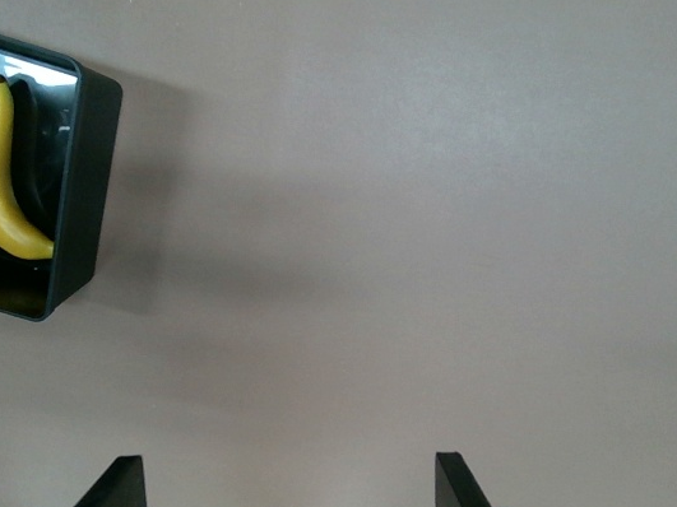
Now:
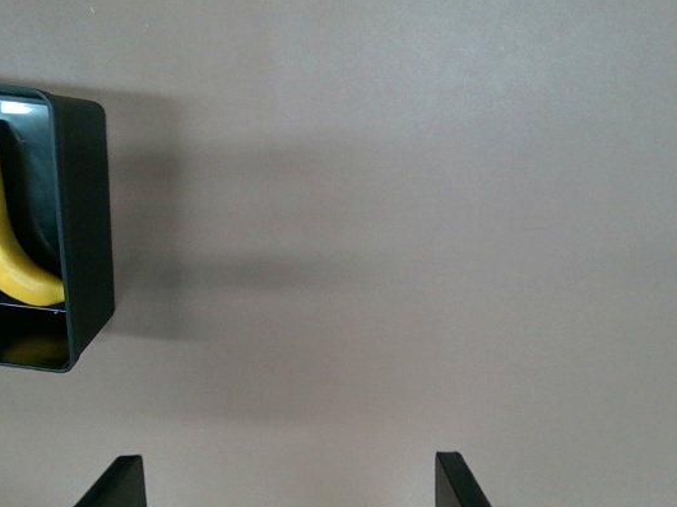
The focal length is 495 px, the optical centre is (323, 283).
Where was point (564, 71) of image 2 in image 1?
[532, 135]
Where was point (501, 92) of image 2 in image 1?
[477, 142]
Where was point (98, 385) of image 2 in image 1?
[61, 346]
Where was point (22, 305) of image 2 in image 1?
[4, 255]
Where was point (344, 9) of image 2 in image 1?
[355, 46]
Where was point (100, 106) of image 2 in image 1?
[119, 86]
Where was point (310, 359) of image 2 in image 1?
[268, 354]
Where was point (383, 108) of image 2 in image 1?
[373, 137]
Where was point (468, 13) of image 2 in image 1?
[459, 70]
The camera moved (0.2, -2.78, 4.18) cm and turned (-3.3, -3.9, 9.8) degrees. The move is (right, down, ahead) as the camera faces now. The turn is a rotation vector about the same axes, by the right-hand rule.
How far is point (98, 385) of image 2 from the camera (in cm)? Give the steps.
Match in image 1: (61, 346)
Lens distortion: small
Corrected for the turn = (61, 346) rotated by (3.3, 3.9, -9.8) degrees = (116, 355)
Shift in y = 355 - 385 = -30 px
Pixels from centre = 355 - 283 = 72 px
Depth = (focal length · move down - pixels from centre · move ahead) / shift = (495 · (-2.78) - 72 · 4.18) / (-30) = (-1376.1 - 300.96) / (-30) = -1677.06 / (-30) = 55.9 cm
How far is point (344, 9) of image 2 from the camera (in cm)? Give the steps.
Match in image 1: (355, 46)
Lens distortion: small
Corrected for the turn = (355, 46) rotated by (3.3, 3.9, -9.8) degrees = (346, 4)
Shift in y = 4 - 9 = -5 px, too small to triangulate
Depth by eye ≈ 41.7 cm
